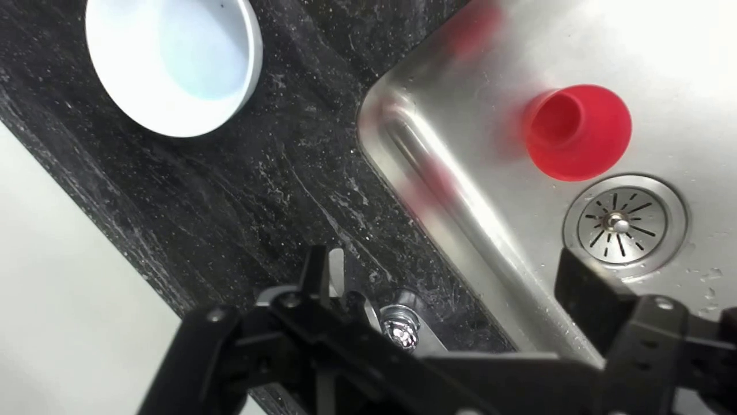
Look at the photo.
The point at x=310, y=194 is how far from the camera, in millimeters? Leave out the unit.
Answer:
335
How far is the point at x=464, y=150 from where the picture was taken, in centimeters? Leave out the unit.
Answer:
42.8
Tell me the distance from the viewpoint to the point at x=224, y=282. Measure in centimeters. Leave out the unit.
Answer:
30.3
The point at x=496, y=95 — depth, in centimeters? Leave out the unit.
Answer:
41.3
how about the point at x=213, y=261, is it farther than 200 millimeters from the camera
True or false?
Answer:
True.
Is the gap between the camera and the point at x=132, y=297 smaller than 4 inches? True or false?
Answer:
False.
